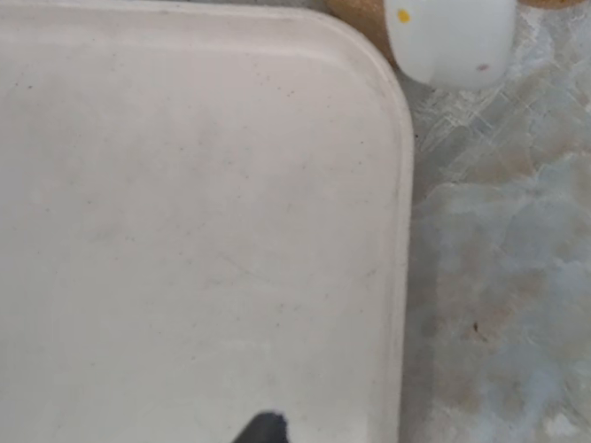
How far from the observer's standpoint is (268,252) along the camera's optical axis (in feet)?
0.56

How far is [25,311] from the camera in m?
0.19

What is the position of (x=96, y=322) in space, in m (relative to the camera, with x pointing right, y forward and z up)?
(-0.049, 0.186, -0.023)

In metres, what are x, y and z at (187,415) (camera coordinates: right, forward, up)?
(-0.024, 0.179, -0.045)

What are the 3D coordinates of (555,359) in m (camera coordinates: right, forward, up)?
(0.068, 0.154, -0.035)

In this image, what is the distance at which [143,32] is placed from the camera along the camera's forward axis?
0.18 metres

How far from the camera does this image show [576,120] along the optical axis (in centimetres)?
15.0

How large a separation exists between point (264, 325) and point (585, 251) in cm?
8.7

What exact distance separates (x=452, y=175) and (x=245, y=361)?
0.230ft

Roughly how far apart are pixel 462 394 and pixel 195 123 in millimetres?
100

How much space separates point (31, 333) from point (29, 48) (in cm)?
7.4

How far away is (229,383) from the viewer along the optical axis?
17.5 centimetres

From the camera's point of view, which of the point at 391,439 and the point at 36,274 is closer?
the point at 391,439

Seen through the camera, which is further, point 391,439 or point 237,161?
point 237,161

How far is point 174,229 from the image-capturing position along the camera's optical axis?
179 millimetres

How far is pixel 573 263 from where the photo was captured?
152mm

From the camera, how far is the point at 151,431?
0.18 metres

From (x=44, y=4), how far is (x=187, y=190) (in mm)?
60

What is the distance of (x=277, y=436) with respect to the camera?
0.327 ft

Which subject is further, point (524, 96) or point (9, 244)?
point (9, 244)

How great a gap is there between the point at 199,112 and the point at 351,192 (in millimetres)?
47
